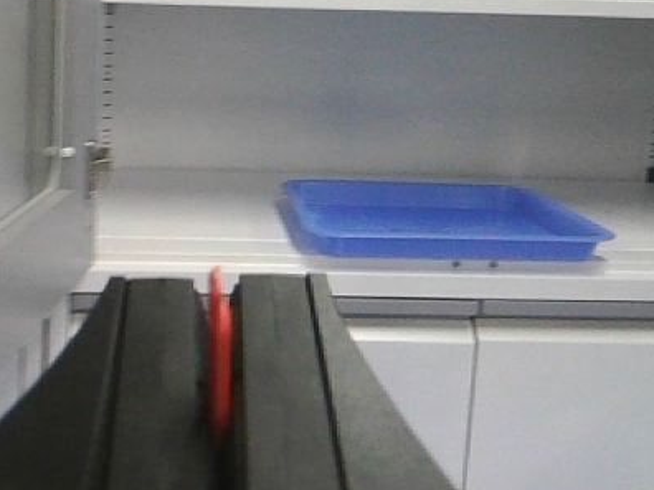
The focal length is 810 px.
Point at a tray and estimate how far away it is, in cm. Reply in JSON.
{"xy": [342, 216], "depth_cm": 100.1}
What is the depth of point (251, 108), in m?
1.25
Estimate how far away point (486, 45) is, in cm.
124.9
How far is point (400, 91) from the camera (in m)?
1.26
